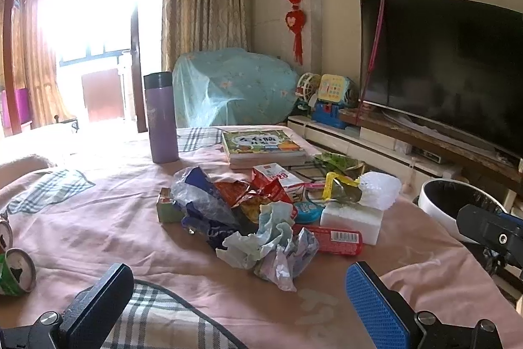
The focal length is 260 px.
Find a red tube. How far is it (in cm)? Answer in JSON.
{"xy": [338, 240], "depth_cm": 27.0}
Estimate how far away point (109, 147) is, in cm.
67.0
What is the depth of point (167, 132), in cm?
52.9
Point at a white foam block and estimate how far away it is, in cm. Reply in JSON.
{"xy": [353, 218], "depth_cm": 29.7}
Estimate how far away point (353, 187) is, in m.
0.33
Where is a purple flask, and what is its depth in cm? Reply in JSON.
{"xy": [161, 118], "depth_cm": 51.2}
